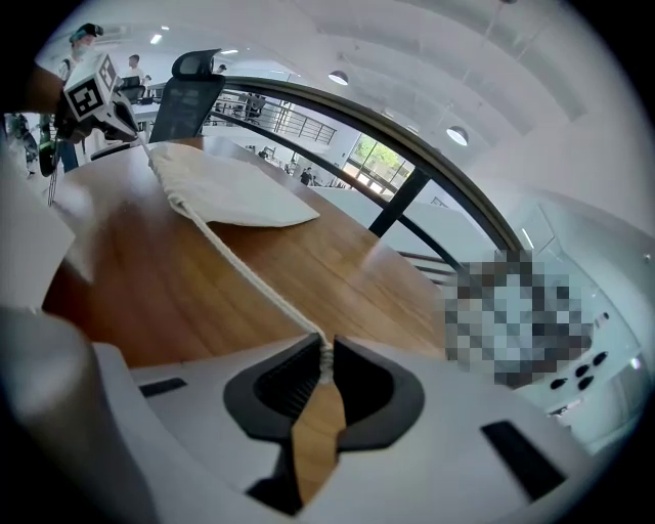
- For my depth test, please say which of pixel (203,328) and the bag at (230,189) is the farther object.
- the bag at (230,189)
- Which one is farther, camera-wise: pixel (419,262) or pixel (423,328)?
- pixel (419,262)
- Give an estimate of the distance between pixel (329,216) and the bag at (230,189).
- around 0.215 metres
- Camera-to-pixel (322,236) range?
- around 0.293 metres
- how far away is pixel (329,216) from the camera in this shot
- around 0.354 metres
